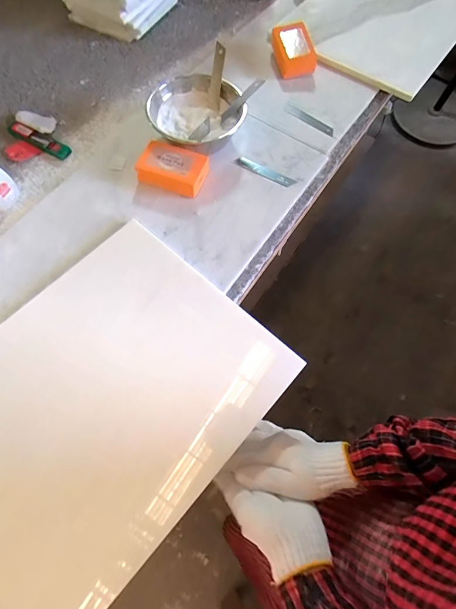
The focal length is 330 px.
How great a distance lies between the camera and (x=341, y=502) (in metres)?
0.413

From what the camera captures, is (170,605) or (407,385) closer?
(170,605)

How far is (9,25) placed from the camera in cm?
68.5

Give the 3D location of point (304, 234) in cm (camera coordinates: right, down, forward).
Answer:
(26.0, -23.6, 112.3)

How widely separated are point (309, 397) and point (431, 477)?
900 millimetres

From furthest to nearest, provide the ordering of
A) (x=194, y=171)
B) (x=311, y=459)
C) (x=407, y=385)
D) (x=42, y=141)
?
(x=407, y=385) > (x=42, y=141) > (x=194, y=171) > (x=311, y=459)

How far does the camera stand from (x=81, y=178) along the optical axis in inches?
20.03

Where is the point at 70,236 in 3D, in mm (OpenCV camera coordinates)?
(-224, -97, 470)

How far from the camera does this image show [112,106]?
1.921 ft

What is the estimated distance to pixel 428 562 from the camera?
0.220 meters

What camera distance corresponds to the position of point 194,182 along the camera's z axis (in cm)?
47.5

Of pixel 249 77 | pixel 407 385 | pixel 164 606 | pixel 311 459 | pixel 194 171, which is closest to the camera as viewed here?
pixel 311 459

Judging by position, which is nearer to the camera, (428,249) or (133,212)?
(133,212)

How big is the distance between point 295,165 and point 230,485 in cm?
46.8

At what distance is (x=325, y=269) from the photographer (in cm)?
135.9

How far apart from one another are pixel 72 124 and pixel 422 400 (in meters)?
1.340

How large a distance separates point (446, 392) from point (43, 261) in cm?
135.8

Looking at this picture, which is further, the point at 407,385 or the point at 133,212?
the point at 407,385

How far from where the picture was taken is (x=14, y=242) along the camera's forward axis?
460 mm

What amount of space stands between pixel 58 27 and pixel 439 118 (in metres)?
1.744

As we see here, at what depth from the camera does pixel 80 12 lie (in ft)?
2.192

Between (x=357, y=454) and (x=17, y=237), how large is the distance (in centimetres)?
51.6

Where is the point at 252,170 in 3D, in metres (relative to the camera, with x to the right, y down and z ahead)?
(0.039, -0.212, 0.523)
